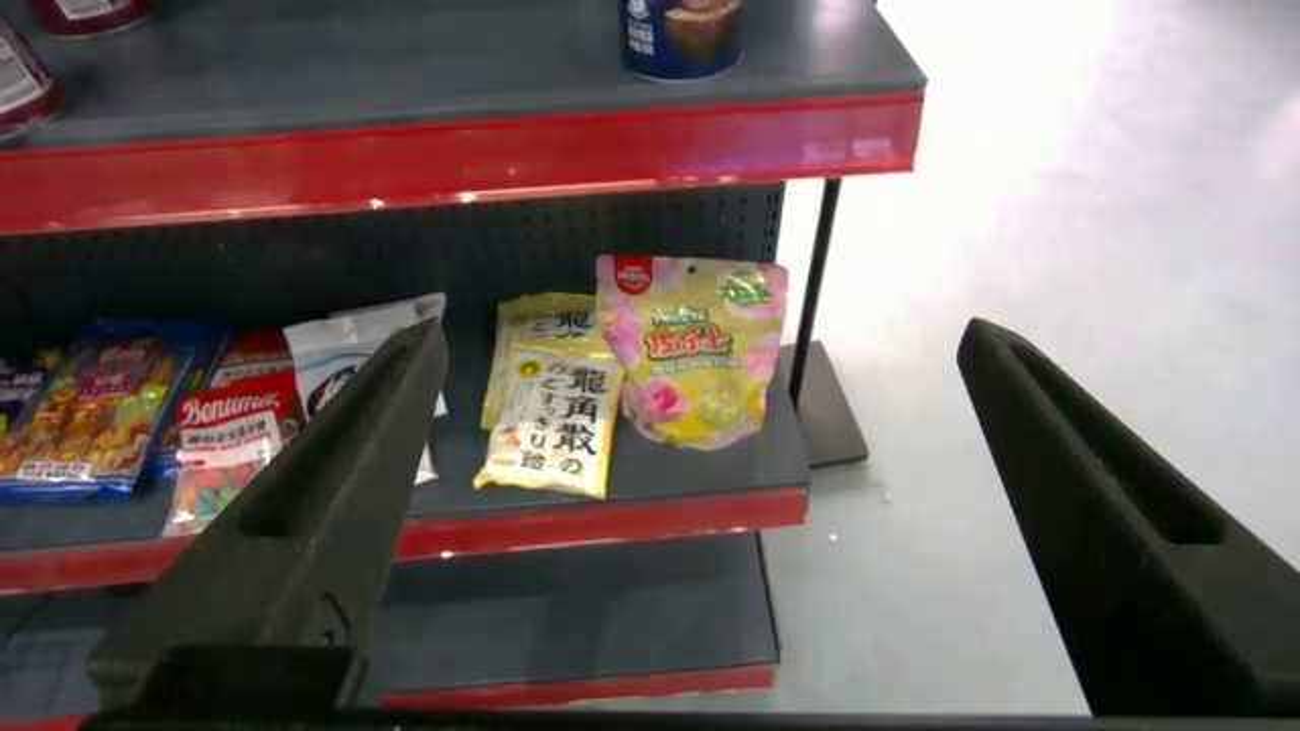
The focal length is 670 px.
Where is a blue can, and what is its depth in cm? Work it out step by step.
Location: (679, 31)
Edges: (624, 40), (740, 40)
Size in the image = 740 - 624 = 116 px
True size ≈ 5.9 cm
Distance from the camera = focal length * true size / size in the image = 670 * 5.9 / 116 = 34.1 cm
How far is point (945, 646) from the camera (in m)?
1.088
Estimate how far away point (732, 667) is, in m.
0.958
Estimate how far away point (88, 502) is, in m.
0.672
